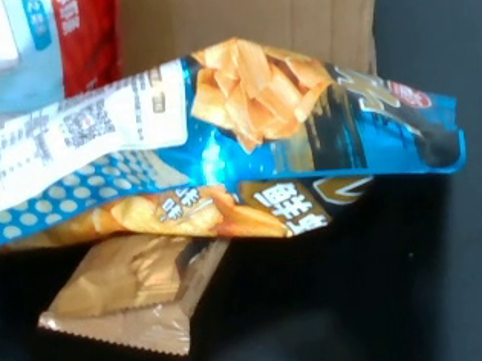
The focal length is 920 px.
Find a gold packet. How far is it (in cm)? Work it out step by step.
Location: (138, 286)
Opposite edges: (120, 345), (142, 235)
Size in pixels = sqrt((142 - 120)^2 + (345 - 235)^2) = 112 px
Real size ≈ 4.4 cm
Distance from the camera = focal length * real size / size in pixels = 920 * 4.4 / 112 = 36.1 cm
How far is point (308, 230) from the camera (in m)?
0.390
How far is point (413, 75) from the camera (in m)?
0.500
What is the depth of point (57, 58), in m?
0.367
